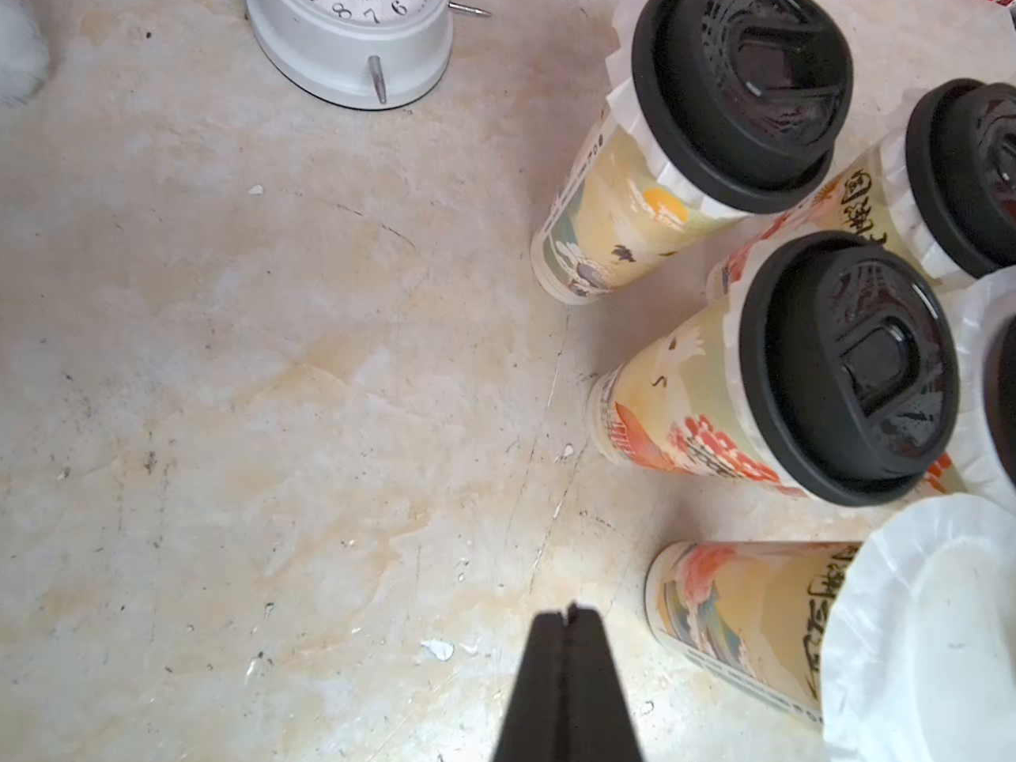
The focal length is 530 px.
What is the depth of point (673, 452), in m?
0.244
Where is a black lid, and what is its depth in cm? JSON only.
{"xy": [847, 348], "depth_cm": 17.0}
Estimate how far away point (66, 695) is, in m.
0.220
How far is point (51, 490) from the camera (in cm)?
23.2
